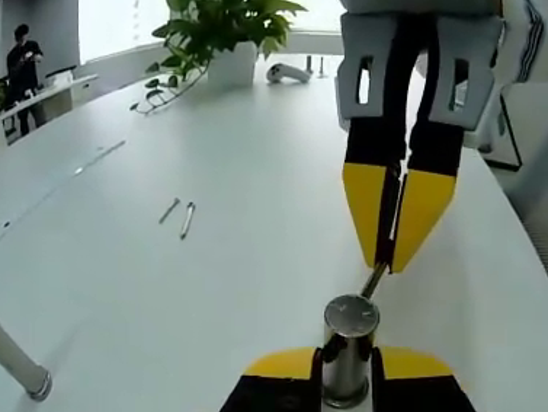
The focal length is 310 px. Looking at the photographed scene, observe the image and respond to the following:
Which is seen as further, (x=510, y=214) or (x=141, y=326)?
(x=510, y=214)

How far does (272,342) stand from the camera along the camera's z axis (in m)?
0.16

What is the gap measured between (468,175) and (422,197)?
250 mm

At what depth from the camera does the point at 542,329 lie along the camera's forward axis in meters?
0.13

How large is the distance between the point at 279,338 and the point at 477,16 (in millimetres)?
199

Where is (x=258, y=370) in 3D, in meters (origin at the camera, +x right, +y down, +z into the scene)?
(-0.008, 0.054, 0.093)

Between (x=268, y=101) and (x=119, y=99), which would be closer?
(x=268, y=101)

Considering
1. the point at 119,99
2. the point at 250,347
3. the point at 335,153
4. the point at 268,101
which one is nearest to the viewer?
the point at 250,347

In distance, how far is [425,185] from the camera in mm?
131

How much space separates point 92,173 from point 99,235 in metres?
0.17

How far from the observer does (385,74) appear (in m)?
0.13

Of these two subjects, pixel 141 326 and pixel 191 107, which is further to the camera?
pixel 191 107

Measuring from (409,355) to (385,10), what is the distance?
15.4 cm

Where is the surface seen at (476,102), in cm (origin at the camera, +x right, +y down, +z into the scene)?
(8.9, -4.9, 11.1)

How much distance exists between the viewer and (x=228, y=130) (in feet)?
1.57

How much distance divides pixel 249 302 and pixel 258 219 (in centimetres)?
9.2

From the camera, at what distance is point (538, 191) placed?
0.24m

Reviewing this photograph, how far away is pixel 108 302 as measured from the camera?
192 millimetres

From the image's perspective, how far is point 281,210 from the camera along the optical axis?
0.28 metres

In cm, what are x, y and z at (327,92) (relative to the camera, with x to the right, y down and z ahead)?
(12.3, -27.9, 71.1)

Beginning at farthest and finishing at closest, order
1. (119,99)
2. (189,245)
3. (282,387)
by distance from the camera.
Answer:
(119,99), (189,245), (282,387)

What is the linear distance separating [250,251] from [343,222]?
3.24 inches

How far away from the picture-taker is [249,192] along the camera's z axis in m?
0.31
